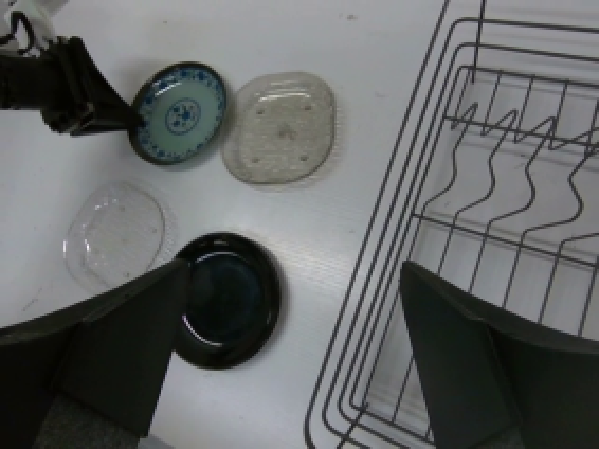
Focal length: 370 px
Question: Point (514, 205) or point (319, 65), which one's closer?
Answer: Point (514, 205)

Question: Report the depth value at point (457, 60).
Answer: 41.1cm

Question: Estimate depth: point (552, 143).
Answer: 35.9cm

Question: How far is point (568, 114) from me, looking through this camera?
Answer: 36.6cm

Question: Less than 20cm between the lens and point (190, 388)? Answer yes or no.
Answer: No

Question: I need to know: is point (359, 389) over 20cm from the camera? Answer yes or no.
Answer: Yes

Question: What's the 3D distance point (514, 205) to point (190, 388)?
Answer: 39.6cm

